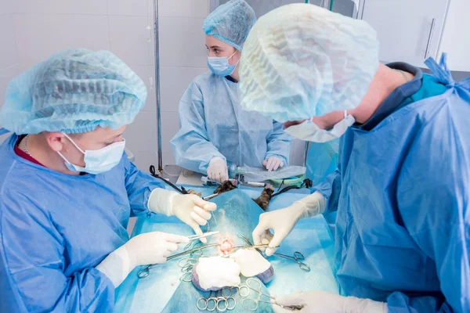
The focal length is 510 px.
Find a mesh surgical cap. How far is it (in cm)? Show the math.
Location: (307, 63)
Opposite edges: (241, 77), (377, 46)
Size in the image = √((377 − 241)² + (77 − 46)²) = 139 px
True size ≈ 24.9 cm
Distance from the camera = focal length × true size ÷ size in the image = 510 × 24.9 ÷ 139 = 91.4 cm
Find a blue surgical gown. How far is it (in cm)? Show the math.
Location: (224, 128)
Opposite edges: (178, 109), (288, 153)
Size in the image = √((288 − 178)² + (153 − 109)²) = 118 px
True size ≈ 38.6 cm
Distance from the camera = focal length × true size ÷ size in the image = 510 × 38.6 ÷ 118 = 166.8 cm
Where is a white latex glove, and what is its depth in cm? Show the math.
Location: (139, 254)
Opposite edges: (101, 271), (182, 235)
Size in the image = √((182 − 101)² + (271 − 235)²) = 89 px
True size ≈ 20.4 cm
Distance from the camera = focal length × true size ÷ size in the image = 510 × 20.4 ÷ 89 = 116.9 cm
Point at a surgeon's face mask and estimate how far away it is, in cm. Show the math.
Location: (319, 133)
Opposite edges: (286, 132), (355, 121)
Size in the image = √((355 − 286)² + (132 − 121)²) = 70 px
True size ≈ 13.3 cm
Distance from the camera = focal length × true size ÷ size in the image = 510 × 13.3 ÷ 70 = 96.9 cm
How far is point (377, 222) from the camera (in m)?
0.988
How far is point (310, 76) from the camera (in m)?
0.904
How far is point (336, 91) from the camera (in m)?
0.918
